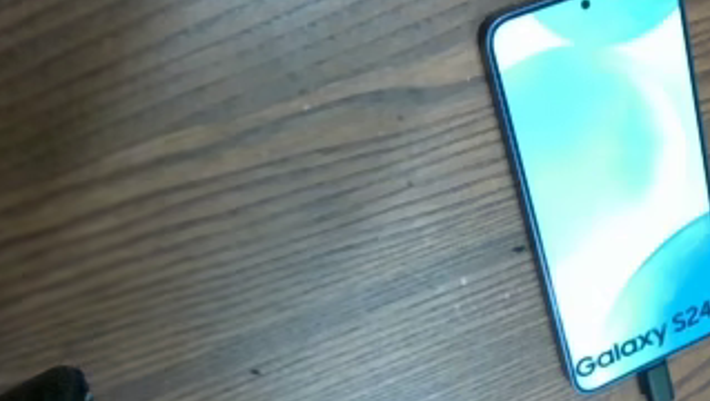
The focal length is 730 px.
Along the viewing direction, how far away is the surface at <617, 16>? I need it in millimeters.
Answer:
236mm, roughly.
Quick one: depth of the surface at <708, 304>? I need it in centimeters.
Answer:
Maybe 28.4cm.
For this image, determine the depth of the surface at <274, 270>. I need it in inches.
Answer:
Its depth is about 9.8in.
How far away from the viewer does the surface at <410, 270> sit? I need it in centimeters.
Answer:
The depth is 26.1cm.
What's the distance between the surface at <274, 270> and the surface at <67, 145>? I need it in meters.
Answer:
0.074m
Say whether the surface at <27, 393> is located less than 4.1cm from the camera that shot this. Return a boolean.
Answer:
False
